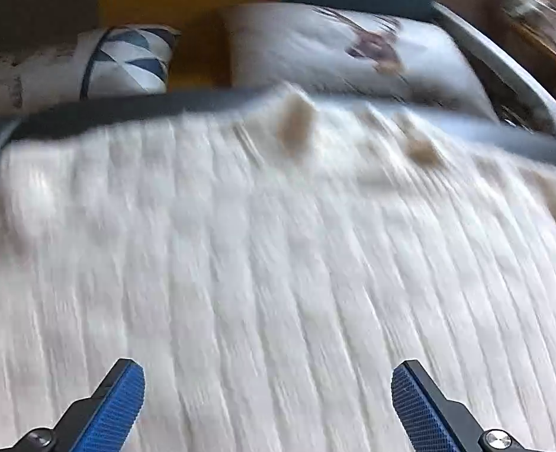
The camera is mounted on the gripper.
[request] In this picture, how far from the camera is the point at (533, 332)? Don't use digits.
[reply] Eighteen centimetres
[request] For the point at (117, 404) and the point at (150, 274), which is farther from the camera?
[reply] The point at (150, 274)
[request] Of the two, the point at (93, 88) and the point at (350, 413), which one is farther back?
[reply] The point at (93, 88)
[request] For this image, determine the depth of the point at (297, 407). Don't use digits.
[reply] Fourteen centimetres
[request] Compute the depth of the point at (384, 394) in camera coordinates. Don't use digits.
[reply] Fifteen centimetres
